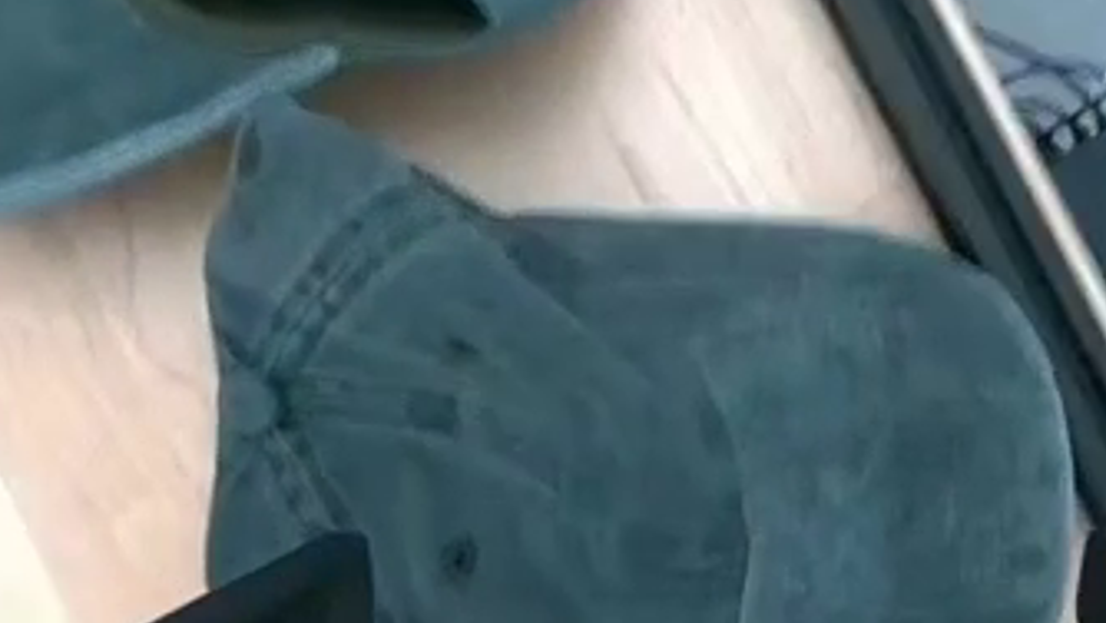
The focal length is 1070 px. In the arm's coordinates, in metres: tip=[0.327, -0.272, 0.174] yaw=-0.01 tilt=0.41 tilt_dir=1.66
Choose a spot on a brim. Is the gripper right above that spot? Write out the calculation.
Brim: at (865, 352)
Going straight down, the gripper lands at: (691, 507)
Error right in the image ≈ 0.041 m
Error up in the image ≈ 0.034 m
Image right, in the arm's axes = (cos(yaw), sin(yaw)) = (cos(-0.01), sin(-0.01)) = (1.000, -0.010)
Image up, in the arm's axes = (-sin(yaw), cos(yaw)) = (0.010, 1.000)
Move = error right * image right + error up * image up = 0.041 * (1.000, -0.010) + 0.034 * (0.010, 1.000) = (0.041, 0.034) m
New position = tip + move = (0.327, -0.272) + (0.041, 0.034) = (0.368, -0.238) m
Distance to move = sqrt(0.041^2 + 0.034^2) = 0.053 m
Lined up (within 0.02 m)? 0.053 >= 0.02, so no
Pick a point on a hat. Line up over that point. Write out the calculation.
Hat: at (683, 445)
Going straight down, the gripper lands at: (691, 507)
Error right in the image ≈ -0.001 m
Error up in the image ≈ 0.013 m
Image right, in the arm's axes = (cos(yaw), sin(yaw)) = (cos(-0.01), sin(-0.01)) = (1.000, -0.010)
Image up, in the arm's axes = (-sin(yaw), cos(yaw)) = (0.010, 1.000)
Move = error right * image right + error up * image up = -0.001 * (1.000, -0.010) + 0.013 * (0.010, 1.000) = (-0.001, 0.013) m
New position = tip + move = (0.327, -0.272) + (-0.001, 0.013) = (0.326, -0.259) m
Distance to move = sqrt((-0.001)^2 + 0.013^2) = 0.013 m
Lined up to begin with (within 0.02 m)? 0.013 < 0.02, so yes
